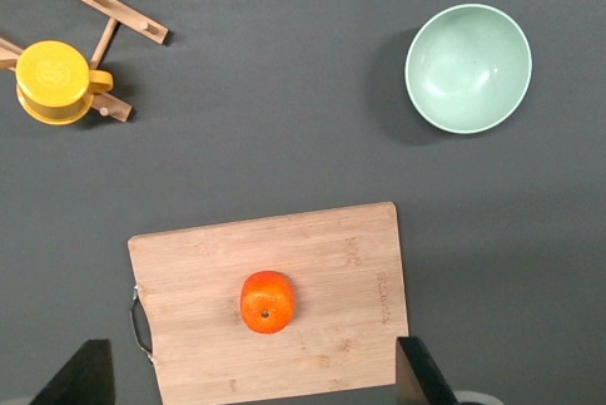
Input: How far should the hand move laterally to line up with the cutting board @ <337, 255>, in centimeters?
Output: 7.2cm right
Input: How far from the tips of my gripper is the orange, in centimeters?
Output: 39.4cm
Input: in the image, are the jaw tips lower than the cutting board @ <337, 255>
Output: yes
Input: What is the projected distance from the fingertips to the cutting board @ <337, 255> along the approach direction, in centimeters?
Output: 42.9cm
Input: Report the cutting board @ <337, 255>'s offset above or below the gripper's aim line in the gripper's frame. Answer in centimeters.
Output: 6.0cm down
